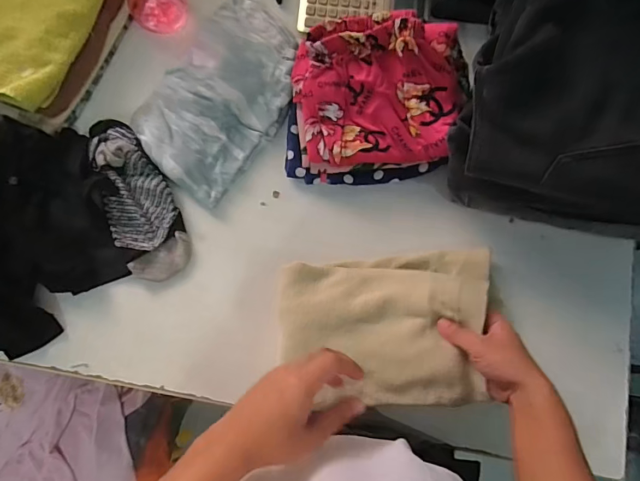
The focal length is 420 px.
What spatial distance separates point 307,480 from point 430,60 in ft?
1.444

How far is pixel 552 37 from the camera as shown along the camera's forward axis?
0.393 meters

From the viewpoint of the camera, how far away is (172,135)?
542 mm

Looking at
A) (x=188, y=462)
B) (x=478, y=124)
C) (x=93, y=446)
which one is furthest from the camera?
(x=93, y=446)

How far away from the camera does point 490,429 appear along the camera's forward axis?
1.627 feet

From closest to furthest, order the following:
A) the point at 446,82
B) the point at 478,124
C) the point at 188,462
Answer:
the point at 188,462
the point at 478,124
the point at 446,82

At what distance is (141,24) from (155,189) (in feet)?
0.801

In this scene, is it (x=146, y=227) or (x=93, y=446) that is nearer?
(x=146, y=227)

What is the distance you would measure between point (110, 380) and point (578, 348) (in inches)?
23.21

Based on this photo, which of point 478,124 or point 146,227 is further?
point 146,227

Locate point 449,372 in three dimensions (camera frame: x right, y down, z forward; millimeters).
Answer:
(131, 133, 424)

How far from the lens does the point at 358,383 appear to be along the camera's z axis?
0.453 meters

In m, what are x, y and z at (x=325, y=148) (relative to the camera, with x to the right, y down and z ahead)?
(0.007, -0.113, 0.515)

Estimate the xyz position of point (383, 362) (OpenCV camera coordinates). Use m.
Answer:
(0.066, 0.127, 0.440)

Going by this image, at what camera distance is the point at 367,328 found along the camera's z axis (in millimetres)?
453

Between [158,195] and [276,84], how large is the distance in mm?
211

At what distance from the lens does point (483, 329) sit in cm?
41.9

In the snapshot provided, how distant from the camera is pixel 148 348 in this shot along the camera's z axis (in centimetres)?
51.8

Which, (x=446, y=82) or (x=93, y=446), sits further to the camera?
(x=93, y=446)

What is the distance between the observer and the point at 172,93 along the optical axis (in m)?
0.551

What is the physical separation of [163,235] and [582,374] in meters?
0.562

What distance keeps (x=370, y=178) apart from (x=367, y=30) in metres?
0.172

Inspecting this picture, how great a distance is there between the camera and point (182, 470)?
303 mm
